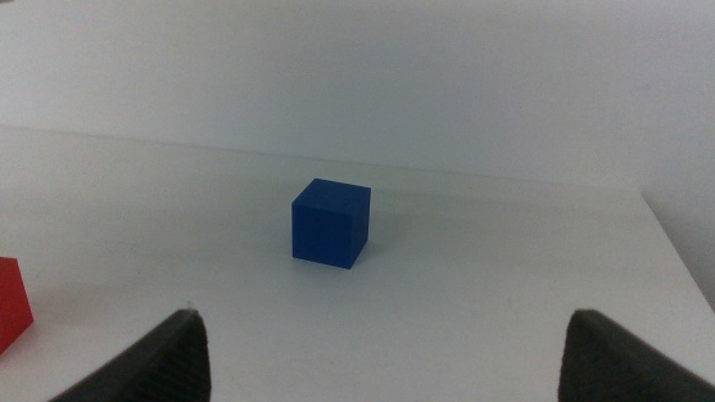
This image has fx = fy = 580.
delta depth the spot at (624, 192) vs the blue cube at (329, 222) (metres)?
0.171 m
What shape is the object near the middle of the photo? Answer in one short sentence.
It is a cube.
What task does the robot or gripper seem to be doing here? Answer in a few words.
Approaching blocks, perhaps to pick one up.
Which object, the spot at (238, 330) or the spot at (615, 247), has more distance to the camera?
the spot at (615, 247)
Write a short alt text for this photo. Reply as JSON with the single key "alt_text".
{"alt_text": "A blue cube on a white surface, with part of a red block at the left edge and two dark gripper fingers at the bottom."}
